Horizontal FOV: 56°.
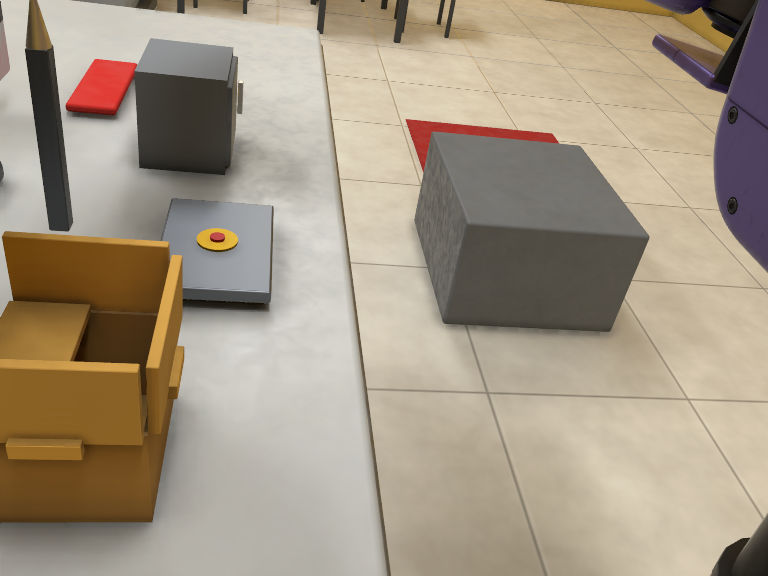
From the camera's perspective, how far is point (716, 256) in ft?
9.22

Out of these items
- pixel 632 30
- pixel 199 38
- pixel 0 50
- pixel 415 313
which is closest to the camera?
pixel 0 50

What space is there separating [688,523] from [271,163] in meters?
1.33

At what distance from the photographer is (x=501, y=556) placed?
1549mm

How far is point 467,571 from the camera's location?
1.51m

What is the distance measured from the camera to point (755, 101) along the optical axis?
58.9 cm

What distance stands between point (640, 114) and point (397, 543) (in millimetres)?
3267

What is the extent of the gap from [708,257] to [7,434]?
2.79 meters

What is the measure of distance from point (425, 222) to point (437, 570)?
50.40 inches

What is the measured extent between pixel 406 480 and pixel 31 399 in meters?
1.33

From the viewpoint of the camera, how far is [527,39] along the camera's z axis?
5011 millimetres

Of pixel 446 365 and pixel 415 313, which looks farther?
pixel 415 313

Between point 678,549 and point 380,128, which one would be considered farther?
point 380,128

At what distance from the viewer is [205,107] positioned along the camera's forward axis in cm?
91.1

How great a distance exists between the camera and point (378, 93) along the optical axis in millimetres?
3721

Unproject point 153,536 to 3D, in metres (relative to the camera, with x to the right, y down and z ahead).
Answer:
(-0.164, 0.177, 0.514)

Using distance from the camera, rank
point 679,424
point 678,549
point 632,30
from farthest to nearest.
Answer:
point 632,30 > point 679,424 > point 678,549

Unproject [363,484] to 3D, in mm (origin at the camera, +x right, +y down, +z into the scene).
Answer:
(-16, 157, 580)

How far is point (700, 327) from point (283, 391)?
2.07 m

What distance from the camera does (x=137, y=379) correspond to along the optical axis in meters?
0.43

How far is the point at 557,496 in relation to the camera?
1.71m

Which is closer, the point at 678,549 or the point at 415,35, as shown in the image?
the point at 678,549

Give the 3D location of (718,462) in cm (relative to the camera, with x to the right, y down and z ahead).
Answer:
(87.0, 45.4, 188.1)
